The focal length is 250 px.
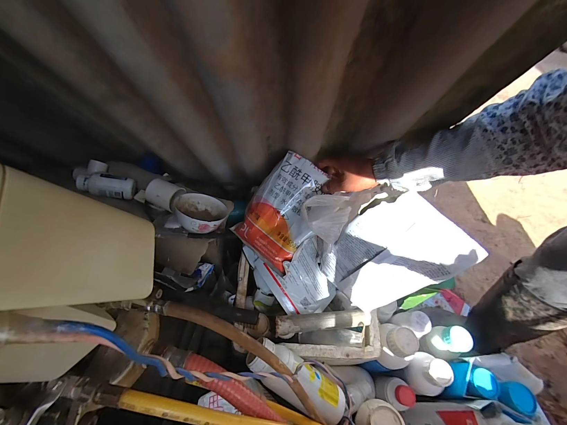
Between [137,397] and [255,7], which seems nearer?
[137,397]

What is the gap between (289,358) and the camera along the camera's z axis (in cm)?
43.2

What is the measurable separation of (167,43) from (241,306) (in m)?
0.469

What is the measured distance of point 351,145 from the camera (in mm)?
502

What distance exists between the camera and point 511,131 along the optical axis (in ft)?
1.049

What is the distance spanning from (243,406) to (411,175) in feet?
1.278

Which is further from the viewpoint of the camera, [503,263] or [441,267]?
[503,263]

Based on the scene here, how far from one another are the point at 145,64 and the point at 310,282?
48.2 centimetres

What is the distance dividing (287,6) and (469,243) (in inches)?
13.95

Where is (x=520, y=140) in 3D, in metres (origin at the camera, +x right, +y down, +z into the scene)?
(0.308, -0.094, 0.322)

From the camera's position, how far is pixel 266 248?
1.651 ft

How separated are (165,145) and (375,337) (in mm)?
687

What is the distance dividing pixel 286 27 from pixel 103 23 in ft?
0.697

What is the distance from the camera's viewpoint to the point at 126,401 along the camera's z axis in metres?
0.209

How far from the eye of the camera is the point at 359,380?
541 mm

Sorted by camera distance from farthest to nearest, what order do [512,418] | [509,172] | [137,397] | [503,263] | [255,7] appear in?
[503,263]
[512,418]
[509,172]
[255,7]
[137,397]

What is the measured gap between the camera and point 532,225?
1021 mm

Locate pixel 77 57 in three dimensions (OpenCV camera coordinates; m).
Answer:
(-0.312, -0.234, 0.374)

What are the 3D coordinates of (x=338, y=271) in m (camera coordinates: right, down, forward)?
(0.107, 0.117, 0.486)

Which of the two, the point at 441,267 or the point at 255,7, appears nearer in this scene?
the point at 255,7

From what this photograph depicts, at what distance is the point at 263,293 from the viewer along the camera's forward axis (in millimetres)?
535

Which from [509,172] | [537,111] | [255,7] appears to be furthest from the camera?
[509,172]

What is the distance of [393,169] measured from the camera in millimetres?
404
